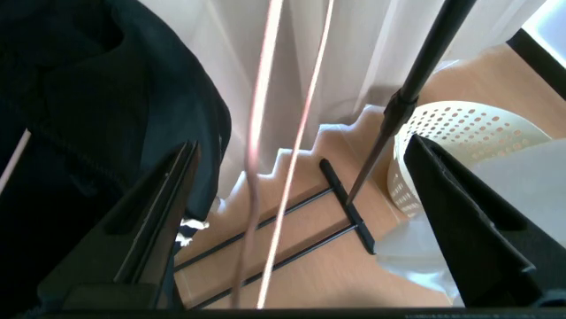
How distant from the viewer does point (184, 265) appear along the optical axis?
46.52 inches

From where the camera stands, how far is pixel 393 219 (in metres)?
1.140

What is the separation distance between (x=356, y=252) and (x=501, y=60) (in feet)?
3.574

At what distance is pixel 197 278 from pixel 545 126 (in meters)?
1.546

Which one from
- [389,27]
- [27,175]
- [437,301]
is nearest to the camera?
[27,175]

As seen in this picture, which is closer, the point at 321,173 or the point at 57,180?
the point at 57,180

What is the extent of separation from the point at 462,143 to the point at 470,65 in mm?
465

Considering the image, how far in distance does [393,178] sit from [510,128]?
398 mm

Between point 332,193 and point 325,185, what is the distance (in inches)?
1.77

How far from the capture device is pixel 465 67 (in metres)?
1.301

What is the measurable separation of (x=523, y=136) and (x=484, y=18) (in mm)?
443

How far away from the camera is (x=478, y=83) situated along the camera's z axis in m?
1.269

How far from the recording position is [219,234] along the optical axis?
47.81 inches

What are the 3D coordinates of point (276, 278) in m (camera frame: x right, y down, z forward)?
(-0.011, 0.457, 1.118)

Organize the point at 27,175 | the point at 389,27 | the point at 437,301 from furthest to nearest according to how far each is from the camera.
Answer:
1. the point at 437,301
2. the point at 389,27
3. the point at 27,175

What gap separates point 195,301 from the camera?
1130 millimetres

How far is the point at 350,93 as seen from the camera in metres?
1.042

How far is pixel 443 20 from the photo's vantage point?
0.233 m

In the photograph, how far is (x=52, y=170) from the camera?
0.231 metres

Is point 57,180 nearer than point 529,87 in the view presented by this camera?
Yes

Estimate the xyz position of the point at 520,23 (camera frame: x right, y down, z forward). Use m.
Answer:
(0.997, -0.562, 1.188)

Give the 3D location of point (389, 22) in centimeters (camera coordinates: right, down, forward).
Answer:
(28.6, -35.5, 74.7)

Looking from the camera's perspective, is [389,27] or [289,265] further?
[289,265]
